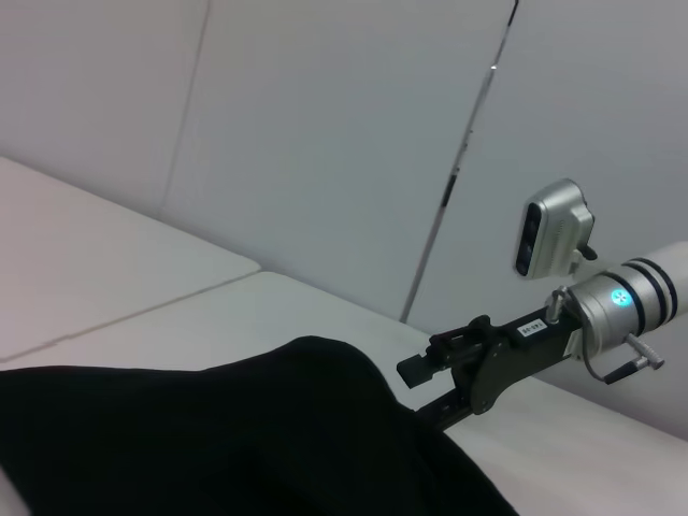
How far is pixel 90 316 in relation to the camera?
598mm

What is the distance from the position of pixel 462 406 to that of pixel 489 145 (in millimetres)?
391

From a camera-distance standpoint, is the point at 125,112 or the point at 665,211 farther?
the point at 125,112

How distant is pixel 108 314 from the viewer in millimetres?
613

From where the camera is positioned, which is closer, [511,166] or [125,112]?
[511,166]

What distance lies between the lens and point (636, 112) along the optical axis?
74.0cm

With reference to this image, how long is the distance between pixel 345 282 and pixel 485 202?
212mm

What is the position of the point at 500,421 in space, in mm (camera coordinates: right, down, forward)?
(161, 157, 647)

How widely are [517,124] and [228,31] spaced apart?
0.401 meters

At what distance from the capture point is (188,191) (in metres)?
0.945

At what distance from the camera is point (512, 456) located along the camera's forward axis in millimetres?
584

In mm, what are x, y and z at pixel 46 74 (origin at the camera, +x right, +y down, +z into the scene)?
(-432, -280, 986)

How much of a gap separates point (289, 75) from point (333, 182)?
0.496 feet

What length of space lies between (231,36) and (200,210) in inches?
9.55

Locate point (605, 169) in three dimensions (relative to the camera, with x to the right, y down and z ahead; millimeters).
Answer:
(310, -107, 760)

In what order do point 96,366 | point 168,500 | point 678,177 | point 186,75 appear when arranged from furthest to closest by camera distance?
point 186,75, point 678,177, point 96,366, point 168,500

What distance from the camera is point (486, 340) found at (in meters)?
0.484

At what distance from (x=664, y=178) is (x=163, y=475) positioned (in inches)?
24.63

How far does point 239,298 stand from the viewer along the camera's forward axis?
29.89 inches

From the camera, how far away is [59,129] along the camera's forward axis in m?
0.996

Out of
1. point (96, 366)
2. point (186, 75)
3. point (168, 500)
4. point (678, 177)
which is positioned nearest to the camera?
point (168, 500)

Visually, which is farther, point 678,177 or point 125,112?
point 125,112

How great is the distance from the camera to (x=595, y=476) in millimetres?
595
